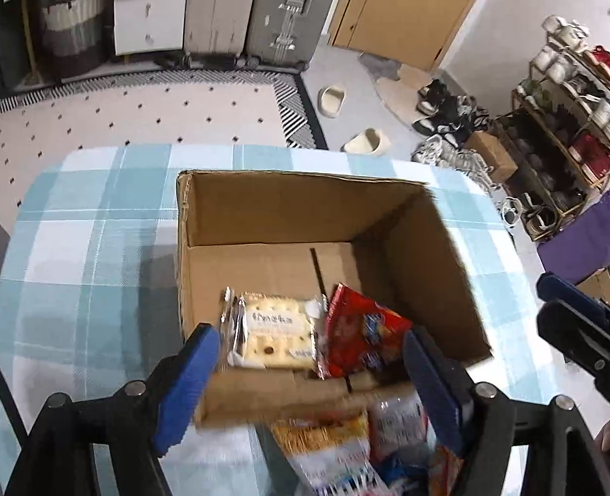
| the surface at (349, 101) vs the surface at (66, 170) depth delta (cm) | 111.3 |
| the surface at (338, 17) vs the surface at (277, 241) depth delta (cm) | 121.4 |
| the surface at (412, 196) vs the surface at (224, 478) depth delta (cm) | 7.2 |
